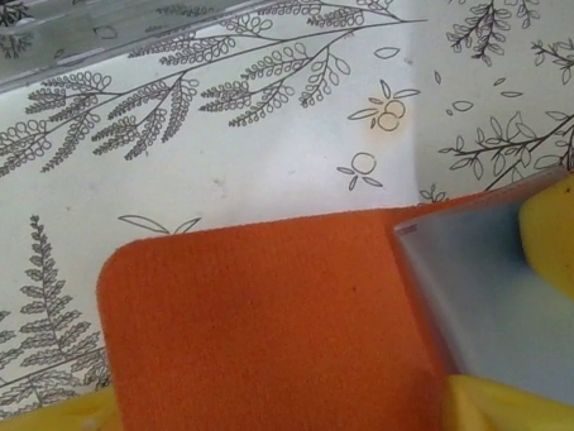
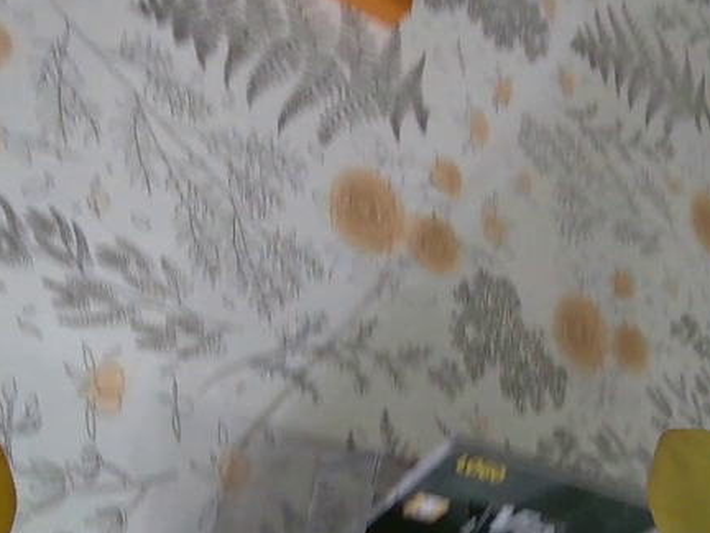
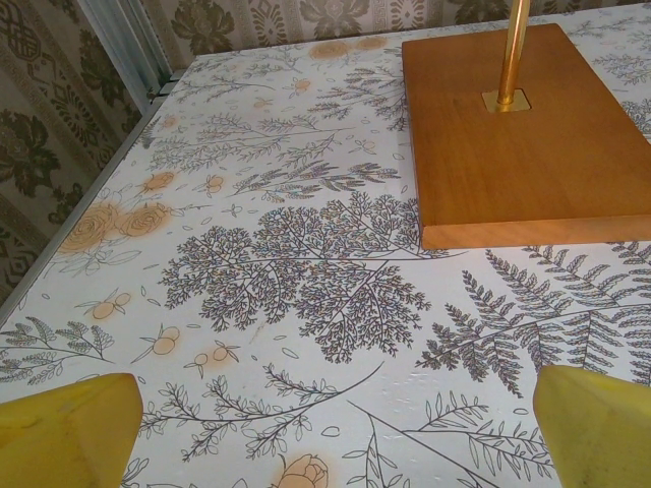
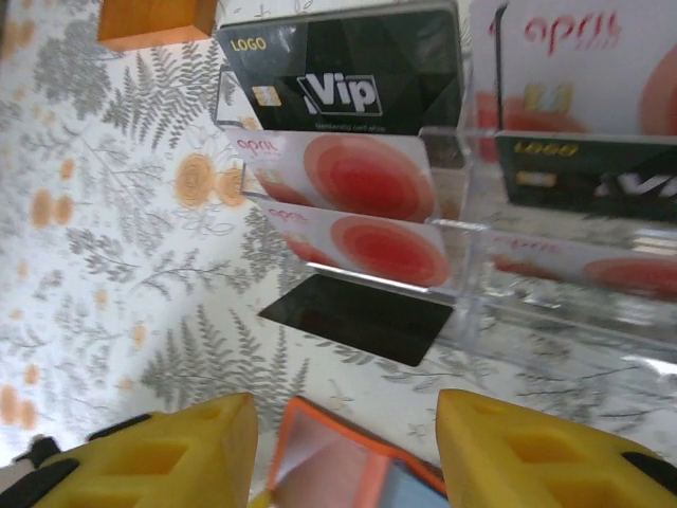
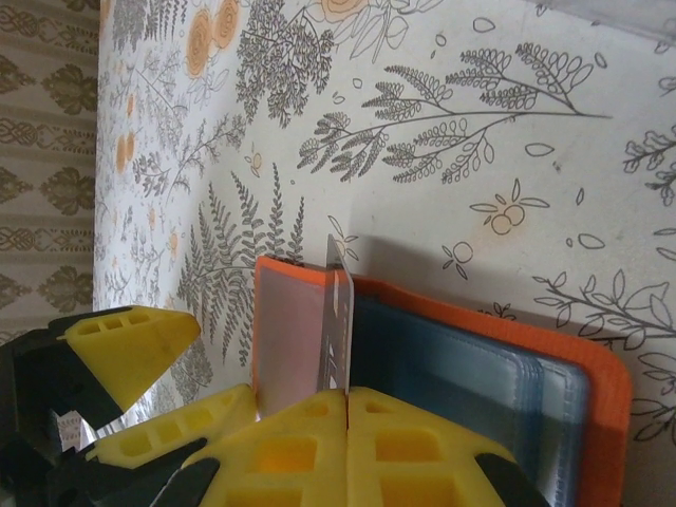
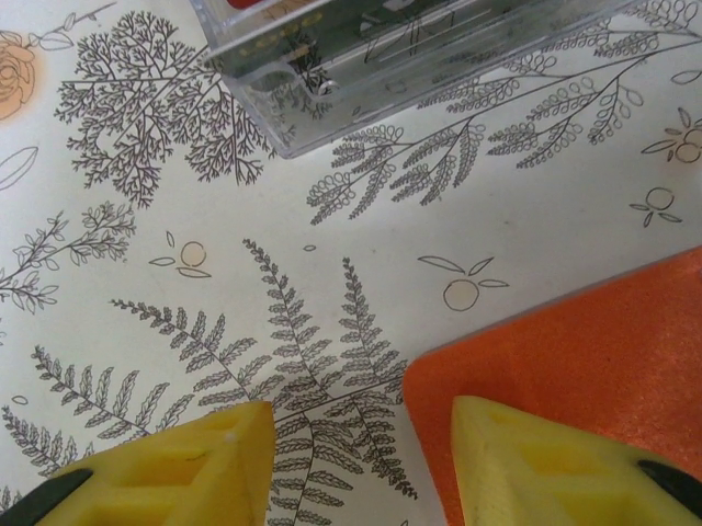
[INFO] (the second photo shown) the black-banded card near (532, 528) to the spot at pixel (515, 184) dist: 21.4 cm
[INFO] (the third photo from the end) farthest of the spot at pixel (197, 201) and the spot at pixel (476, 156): the spot at pixel (197, 201)
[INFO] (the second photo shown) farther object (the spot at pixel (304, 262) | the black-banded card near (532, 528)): the spot at pixel (304, 262)
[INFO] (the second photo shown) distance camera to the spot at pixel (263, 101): 28.8 cm
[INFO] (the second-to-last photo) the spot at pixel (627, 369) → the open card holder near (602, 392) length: 0.8 cm
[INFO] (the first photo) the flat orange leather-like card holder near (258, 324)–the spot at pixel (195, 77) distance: 6.2 cm
